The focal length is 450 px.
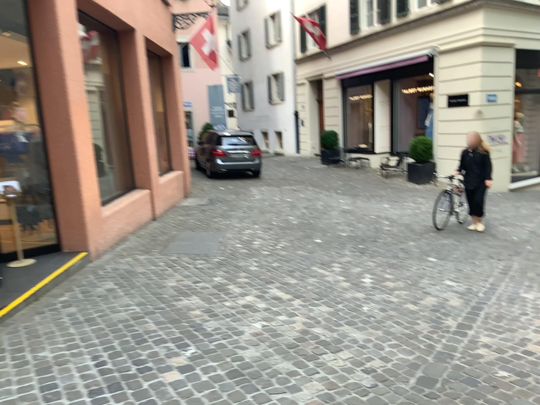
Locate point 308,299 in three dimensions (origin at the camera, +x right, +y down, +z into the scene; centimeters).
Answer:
(37, 84, 388)

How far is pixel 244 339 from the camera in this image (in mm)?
3041

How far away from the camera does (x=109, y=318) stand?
335cm

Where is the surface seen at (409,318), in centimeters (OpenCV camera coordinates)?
(113, 91, 352)

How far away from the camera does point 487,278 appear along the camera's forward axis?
4609 mm

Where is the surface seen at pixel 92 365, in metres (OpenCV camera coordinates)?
(-1.02, 0.96, 2.65)

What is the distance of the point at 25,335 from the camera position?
301cm

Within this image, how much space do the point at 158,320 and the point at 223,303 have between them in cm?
60

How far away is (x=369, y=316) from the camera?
3.54 m

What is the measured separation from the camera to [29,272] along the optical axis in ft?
13.7

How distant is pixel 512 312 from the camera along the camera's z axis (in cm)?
365

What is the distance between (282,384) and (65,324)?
1705mm

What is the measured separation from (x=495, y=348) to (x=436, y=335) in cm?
38

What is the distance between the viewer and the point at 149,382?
2.47 metres

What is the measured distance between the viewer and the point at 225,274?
4559 millimetres
